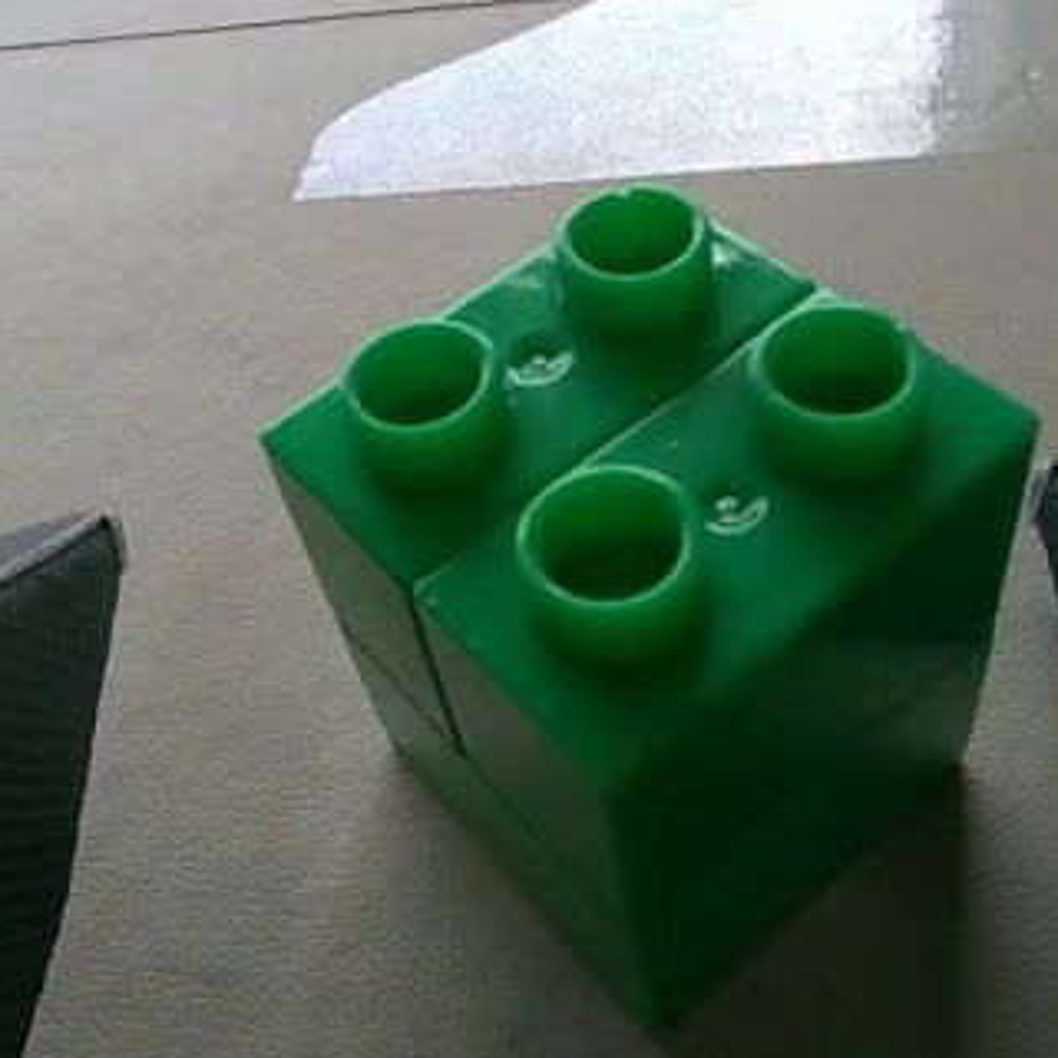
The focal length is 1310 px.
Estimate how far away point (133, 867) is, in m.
0.106
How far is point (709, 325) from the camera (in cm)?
8.5
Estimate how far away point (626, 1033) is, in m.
0.090
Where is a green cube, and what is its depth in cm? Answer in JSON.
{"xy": [461, 411], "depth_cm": 7.5}
